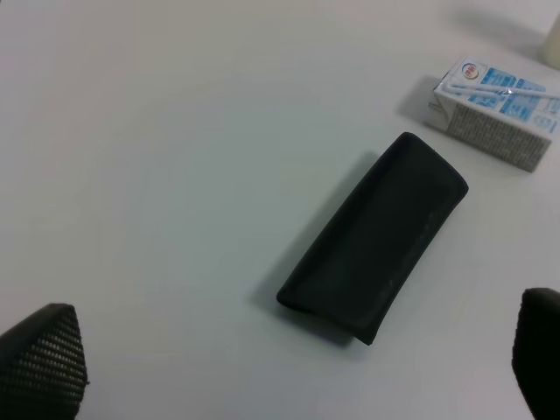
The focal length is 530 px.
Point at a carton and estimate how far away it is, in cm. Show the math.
Position in the image: (496, 110)
Endpoints: (479, 150), (512, 75)
Apparent size = √((512 - 479)² + (150 - 75)²) = 82 px
Actual size ≈ 7.2 cm
Distance from the camera = focal length · actual size / apparent size = 530 · 7.2 / 82 = 46.5 cm
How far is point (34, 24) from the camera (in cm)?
55.9
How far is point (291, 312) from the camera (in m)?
0.385
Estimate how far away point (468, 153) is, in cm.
47.7
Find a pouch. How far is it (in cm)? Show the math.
Position in the image: (374, 237)
Endpoints: (336, 211), (416, 262)
Apparent size = √((416 - 336)² + (262 - 211)²) = 95 px
Actual size ≈ 7.0 cm
Distance from the camera = focal length · actual size / apparent size = 530 · 7.0 / 95 = 39.1 cm
